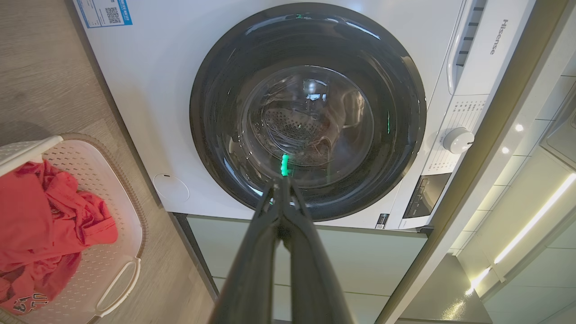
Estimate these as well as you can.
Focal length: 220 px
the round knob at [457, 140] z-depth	42.3 centimetres
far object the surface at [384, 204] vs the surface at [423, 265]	The surface at [423, 265]
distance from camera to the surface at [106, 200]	43.0 centimetres
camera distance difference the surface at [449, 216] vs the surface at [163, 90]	7.8 centimetres
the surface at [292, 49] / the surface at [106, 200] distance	46.3 centimetres
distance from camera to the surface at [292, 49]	39.0 centimetres
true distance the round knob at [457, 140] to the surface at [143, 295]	94.0 centimetres
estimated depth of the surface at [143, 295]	66.7 centimetres
